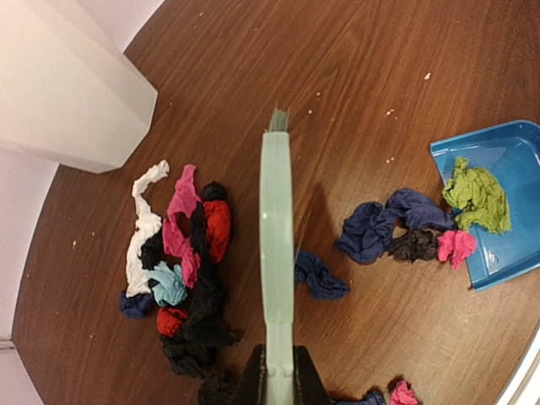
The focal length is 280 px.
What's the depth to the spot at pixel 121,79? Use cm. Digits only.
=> 26.7
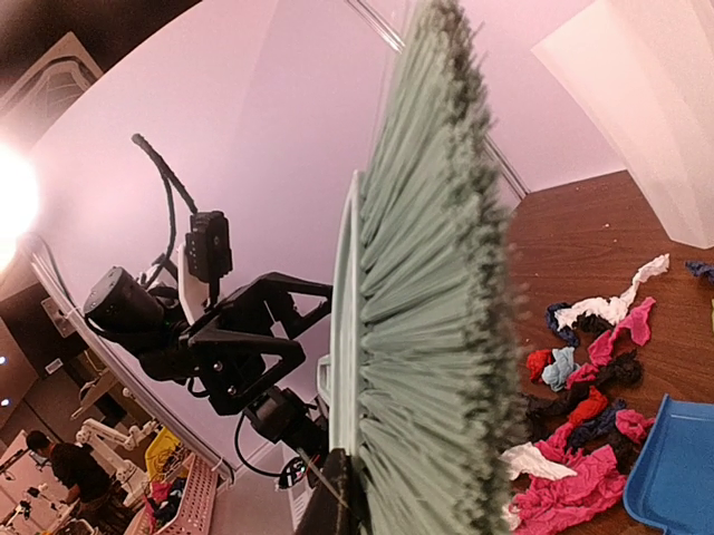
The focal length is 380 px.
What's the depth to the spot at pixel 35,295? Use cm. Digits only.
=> 67.4
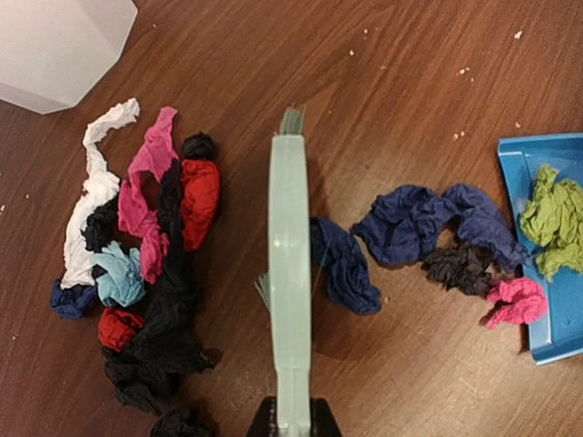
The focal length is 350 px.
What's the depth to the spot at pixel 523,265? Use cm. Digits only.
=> 16.2
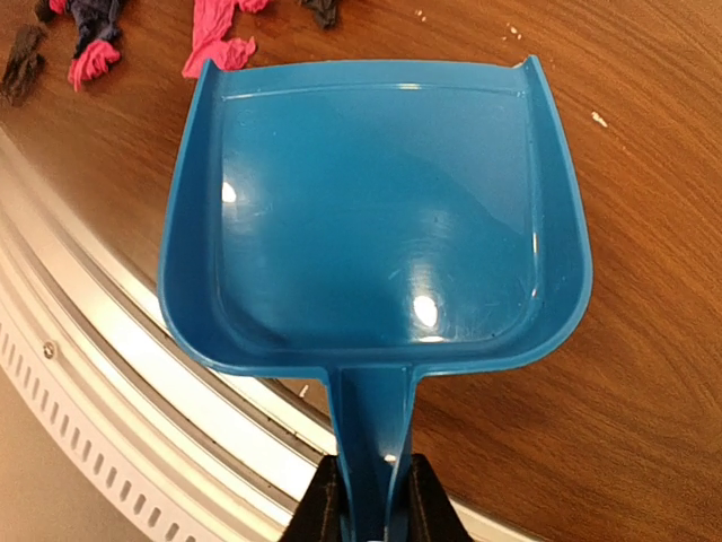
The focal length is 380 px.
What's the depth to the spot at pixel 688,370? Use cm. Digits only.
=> 13.6
